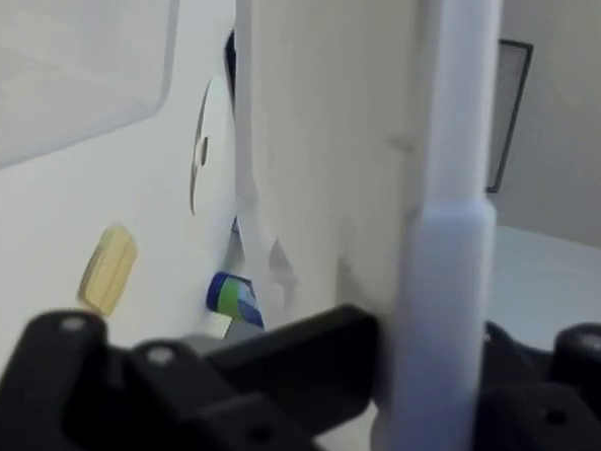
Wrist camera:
Of point (201, 210) and point (590, 177), is the latter farther from the camera? True or false? Answer: true
In three-dimensional space, how far apart are point (136, 189) and point (201, 210) in millimetres? Number only. Answer: 162
Is point (74, 179) nearer to the camera than point (136, 189), or the other way round? Answer: point (74, 179)
How big is the depth gap between point (541, 190) and point (433, 309) in millimetres? Number only. Answer: 3084
Estimate the camera's range to point (200, 258). Answer in millimetres. Number only. Answer: 807
Using depth, how far is point (541, 190) from point (74, 179) in millimetres? Number only. Answer: 2932
